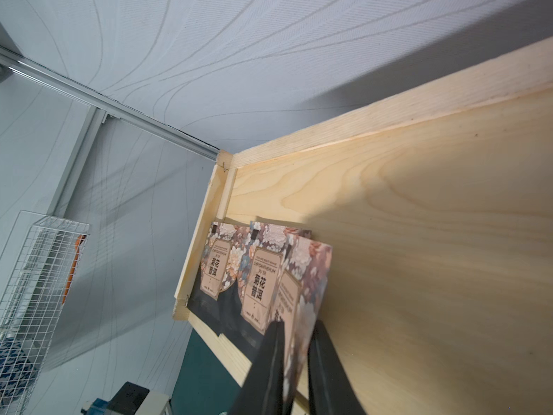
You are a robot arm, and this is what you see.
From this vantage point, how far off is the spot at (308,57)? 11 inches
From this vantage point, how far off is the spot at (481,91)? 4 inches
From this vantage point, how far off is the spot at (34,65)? 21 inches
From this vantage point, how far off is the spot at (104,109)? 25 inches
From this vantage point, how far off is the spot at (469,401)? 3 inches
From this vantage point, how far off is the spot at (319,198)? 6 inches
